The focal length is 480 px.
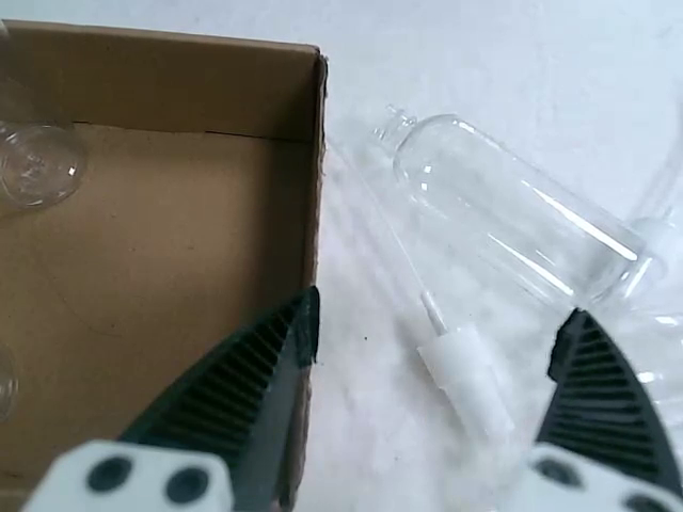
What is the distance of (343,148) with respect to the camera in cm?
23.1

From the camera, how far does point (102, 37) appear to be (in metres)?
0.170

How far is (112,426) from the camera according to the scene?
170 mm

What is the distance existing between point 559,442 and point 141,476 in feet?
0.227

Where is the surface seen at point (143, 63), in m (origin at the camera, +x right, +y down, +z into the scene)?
(-0.078, -0.073, 0.182)

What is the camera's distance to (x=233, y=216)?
0.209 meters

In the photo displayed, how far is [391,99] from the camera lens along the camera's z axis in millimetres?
247

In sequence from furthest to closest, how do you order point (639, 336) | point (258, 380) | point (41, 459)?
1. point (639, 336)
2. point (41, 459)
3. point (258, 380)

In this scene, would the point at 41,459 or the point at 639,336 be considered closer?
the point at 41,459

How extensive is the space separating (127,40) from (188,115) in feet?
0.145

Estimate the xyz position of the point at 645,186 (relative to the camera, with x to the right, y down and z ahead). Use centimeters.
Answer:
(14.4, -3.5, 23.7)

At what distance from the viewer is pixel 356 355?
18.8cm

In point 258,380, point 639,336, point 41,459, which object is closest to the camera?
point 258,380

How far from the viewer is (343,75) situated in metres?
0.252

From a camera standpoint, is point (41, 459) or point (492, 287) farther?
point (492, 287)

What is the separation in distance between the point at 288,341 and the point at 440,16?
9.38 inches

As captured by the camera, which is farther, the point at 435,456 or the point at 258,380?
the point at 435,456

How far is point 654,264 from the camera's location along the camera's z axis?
0.714 feet

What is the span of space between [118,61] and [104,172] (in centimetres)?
5.2

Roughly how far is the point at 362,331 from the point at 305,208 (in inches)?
2.38

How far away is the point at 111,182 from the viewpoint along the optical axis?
0.211 meters

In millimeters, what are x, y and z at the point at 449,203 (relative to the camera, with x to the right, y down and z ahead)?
(45, -25, 223)

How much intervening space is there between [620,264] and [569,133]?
0.074m
